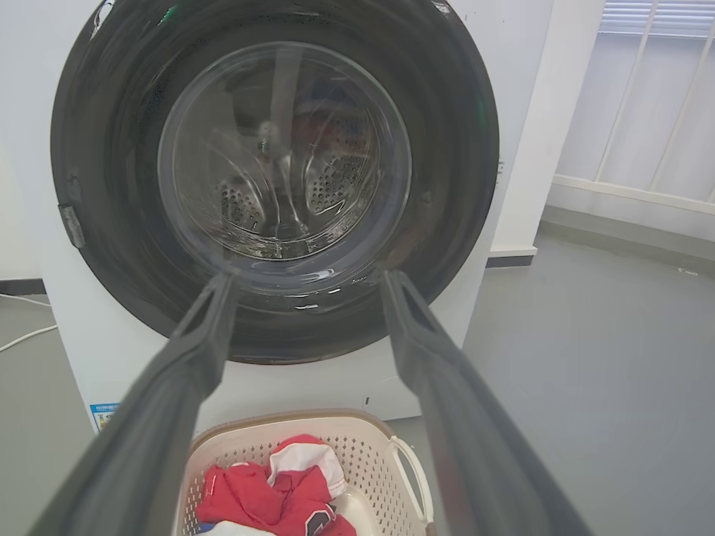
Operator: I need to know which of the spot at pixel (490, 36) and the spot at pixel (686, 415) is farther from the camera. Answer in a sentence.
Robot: Between the spot at pixel (490, 36) and the spot at pixel (686, 415), the greater distance from the camera belongs to the spot at pixel (686, 415).
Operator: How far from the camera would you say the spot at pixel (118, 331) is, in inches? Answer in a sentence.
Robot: In this image, the depth of the spot at pixel (118, 331) is roughly 18.3 in.
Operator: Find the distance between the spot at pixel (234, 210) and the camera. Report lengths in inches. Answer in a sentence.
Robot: The depth at the spot at pixel (234, 210) is 18.4 in.
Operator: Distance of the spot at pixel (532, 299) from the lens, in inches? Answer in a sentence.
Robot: The estimated depth of the spot at pixel (532, 299) from the camera is 47.8 in.
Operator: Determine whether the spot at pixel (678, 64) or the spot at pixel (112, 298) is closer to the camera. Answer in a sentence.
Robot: In the depth comparison of the spot at pixel (678, 64) and the spot at pixel (112, 298), the closer one is the spot at pixel (112, 298).
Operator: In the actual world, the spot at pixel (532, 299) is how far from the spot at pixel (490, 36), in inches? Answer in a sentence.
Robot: A straight line from the spot at pixel (532, 299) to the spot at pixel (490, 36) would be 38.0 in long.
